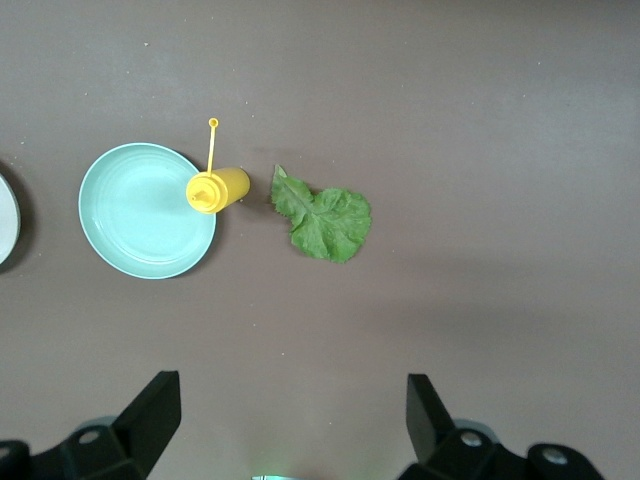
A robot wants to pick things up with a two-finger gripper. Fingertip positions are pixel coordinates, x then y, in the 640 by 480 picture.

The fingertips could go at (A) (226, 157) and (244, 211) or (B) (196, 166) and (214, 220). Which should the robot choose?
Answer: B

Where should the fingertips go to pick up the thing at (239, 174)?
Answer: [[184, 187], [229, 168]]

